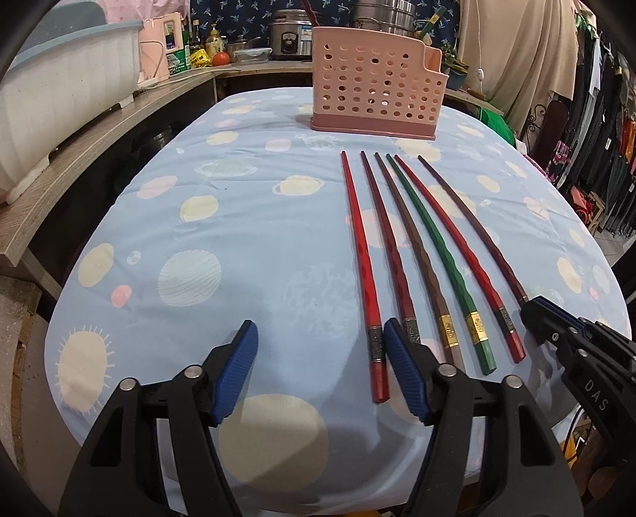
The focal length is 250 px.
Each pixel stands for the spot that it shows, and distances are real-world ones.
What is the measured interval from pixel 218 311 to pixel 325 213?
106 millimetres

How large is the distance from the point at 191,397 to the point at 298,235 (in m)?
0.13

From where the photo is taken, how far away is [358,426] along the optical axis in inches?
3.71

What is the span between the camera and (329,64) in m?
0.23

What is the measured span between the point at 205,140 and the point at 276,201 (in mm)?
183

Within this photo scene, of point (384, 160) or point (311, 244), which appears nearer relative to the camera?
point (311, 244)

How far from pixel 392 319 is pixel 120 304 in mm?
174

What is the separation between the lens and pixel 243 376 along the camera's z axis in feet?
0.31

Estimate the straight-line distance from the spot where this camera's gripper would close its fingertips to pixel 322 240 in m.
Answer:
0.06

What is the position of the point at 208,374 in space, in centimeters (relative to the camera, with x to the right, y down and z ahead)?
(-4.0, 4.2, 7.5)

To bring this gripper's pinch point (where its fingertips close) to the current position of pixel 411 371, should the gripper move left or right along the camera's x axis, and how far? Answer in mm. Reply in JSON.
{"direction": "right", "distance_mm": 35}

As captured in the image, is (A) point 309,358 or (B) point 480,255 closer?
(A) point 309,358

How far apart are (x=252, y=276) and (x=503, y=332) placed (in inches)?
6.61

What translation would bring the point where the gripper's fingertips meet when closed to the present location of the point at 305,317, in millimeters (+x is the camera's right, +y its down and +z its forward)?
(-7, -2, 1)

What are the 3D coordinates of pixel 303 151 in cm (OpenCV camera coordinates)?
(-1.7, -11.7, 25.2)

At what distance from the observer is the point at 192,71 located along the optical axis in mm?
527

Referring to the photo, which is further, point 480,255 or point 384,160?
point 384,160

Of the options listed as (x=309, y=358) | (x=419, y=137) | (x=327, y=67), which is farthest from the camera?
(x=419, y=137)

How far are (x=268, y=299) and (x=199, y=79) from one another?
553 millimetres

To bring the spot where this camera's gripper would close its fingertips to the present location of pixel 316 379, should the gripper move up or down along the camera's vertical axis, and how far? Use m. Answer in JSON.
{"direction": "down", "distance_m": 0.025}

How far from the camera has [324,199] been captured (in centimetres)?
19.7

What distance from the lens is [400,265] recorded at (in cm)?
15.3

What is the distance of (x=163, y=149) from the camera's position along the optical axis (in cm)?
27.4

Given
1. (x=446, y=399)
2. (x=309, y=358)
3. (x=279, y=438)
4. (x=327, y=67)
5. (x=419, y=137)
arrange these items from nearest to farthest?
1. (x=446, y=399)
2. (x=279, y=438)
3. (x=309, y=358)
4. (x=327, y=67)
5. (x=419, y=137)

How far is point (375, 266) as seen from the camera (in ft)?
0.51

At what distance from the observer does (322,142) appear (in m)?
0.26

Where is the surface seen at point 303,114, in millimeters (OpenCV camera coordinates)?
(-25, -230, 344)
